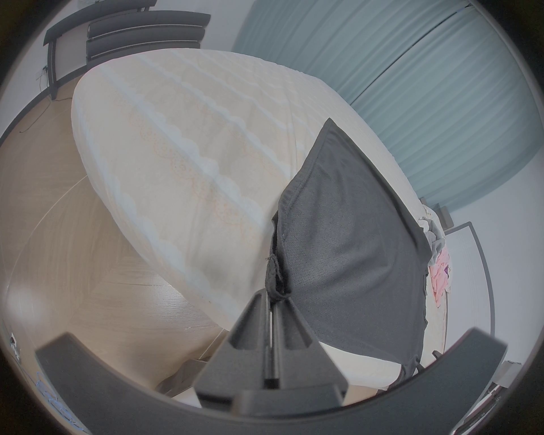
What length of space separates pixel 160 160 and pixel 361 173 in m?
0.366

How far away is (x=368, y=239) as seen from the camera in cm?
20.8

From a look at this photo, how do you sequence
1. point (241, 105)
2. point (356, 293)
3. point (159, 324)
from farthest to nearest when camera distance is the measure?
point (159, 324) > point (241, 105) > point (356, 293)

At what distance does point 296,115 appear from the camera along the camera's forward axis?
0.262 metres

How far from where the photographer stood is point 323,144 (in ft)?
0.841

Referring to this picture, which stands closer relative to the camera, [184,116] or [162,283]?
[184,116]

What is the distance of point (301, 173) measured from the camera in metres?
0.185

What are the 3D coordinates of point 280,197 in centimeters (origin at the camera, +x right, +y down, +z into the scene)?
(0.9, -2.1, 15.3)

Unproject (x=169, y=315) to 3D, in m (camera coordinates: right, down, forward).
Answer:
(-0.318, 0.307, 0.345)

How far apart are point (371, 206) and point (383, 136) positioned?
148.3cm

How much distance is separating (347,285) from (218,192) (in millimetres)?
174

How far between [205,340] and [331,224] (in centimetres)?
54.5

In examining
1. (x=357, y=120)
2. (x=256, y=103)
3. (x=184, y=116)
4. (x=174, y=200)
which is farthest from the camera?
(x=357, y=120)

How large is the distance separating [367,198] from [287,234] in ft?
0.727

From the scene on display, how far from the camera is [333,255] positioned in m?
0.156

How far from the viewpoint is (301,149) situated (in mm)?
212

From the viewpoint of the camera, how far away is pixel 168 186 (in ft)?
0.340

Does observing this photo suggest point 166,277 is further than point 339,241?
No

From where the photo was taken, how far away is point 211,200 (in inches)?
4.60

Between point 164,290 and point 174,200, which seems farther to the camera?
point 164,290

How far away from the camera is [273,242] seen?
5.01 inches

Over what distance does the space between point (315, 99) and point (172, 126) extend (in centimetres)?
51.2

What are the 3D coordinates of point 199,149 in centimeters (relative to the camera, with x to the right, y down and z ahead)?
(-7.0, -6.6, 12.6)
